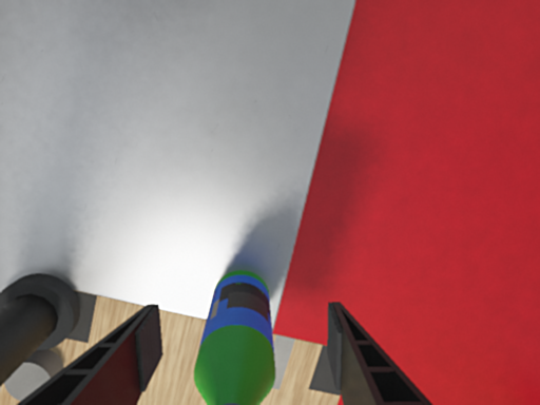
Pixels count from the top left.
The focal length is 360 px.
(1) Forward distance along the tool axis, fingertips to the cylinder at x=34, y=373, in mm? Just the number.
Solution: 271
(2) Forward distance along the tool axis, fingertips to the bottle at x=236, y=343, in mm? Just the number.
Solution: 164
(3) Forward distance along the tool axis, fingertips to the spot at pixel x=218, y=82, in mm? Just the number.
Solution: 307
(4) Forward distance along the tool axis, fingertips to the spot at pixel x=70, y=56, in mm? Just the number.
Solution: 299
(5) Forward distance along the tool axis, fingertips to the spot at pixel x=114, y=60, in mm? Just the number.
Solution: 301
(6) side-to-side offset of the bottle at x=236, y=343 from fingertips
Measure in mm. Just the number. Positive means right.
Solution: -20
